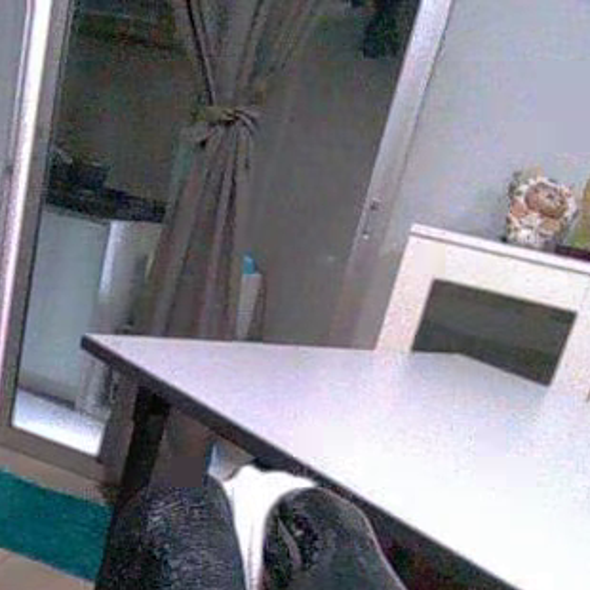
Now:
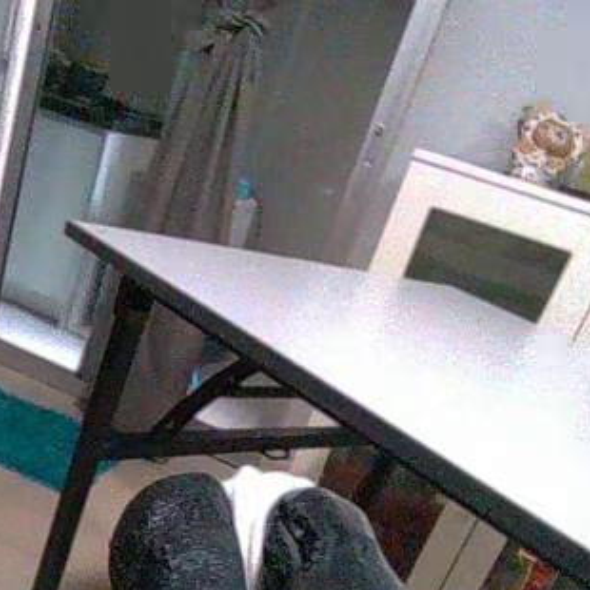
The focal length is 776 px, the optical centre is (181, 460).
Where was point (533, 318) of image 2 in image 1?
[546, 381]
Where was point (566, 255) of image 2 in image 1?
[571, 316]
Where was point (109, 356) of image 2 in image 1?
[130, 459]
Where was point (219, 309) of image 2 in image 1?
[235, 413]
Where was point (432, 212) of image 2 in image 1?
[435, 282]
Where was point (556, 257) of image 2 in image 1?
[562, 318]
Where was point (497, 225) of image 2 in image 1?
[500, 291]
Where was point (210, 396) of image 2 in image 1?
hidden
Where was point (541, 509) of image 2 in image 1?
out of view
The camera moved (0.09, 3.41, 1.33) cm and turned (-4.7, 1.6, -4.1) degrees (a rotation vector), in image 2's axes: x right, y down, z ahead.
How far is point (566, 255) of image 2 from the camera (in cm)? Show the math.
Match in image 1: (571, 316)
Lens distortion: small
With the camera's turn undone = (571, 316) rotated by (4.7, -1.6, 4.1) degrees = (562, 279)
Parallax in y = 279 − 255 = 24 px
Pixels from centre = 279 − 460 = -181 px
Depth = (focal length × move down − pixels from centre × move ahead) ÷ parallax = (776 × 3.41 − (-181) × 1.33) ÷ 24 = (2646.16 − (-240.73)) ÷ 24 = 2886.89 ÷ 24 = 120.3 cm
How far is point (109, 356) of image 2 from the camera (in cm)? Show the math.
Match in image 1: (130, 459)
Lens distortion: small
With the camera's turn undone = (130, 459) rotated by (4.7, -1.6, 4.1) degrees = (110, 391)
Parallax in y = 391 − 356 = 35 px
Pixels from centre = 391 − 460 = -69 px
Depth = (focal length × move down − pixels from centre × move ahead) ÷ parallax = (776 × 3.41 − (-69) × 1.33) ÷ 35 = (2646.16 − (-91.77)) ÷ 35 = 2737.93 ÷ 35 = 78.2 cm
